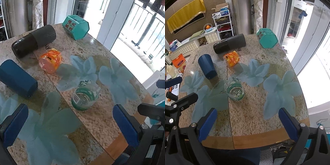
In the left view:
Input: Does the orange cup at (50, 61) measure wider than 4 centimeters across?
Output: Yes.
